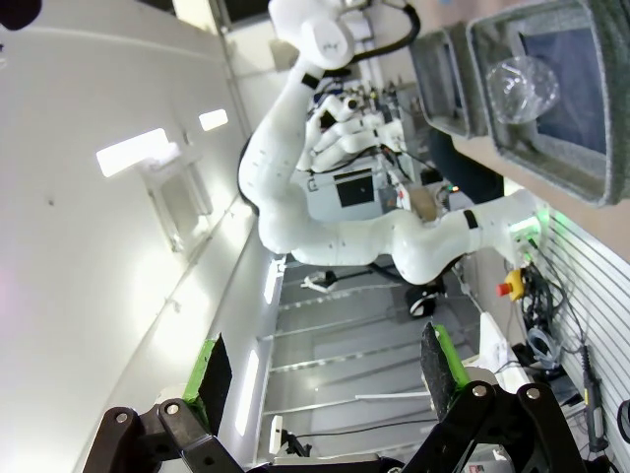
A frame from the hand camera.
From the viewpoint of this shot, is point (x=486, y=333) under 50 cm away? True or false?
false
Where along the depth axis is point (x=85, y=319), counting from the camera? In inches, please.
65.2 in
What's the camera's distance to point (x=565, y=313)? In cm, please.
72.5 cm
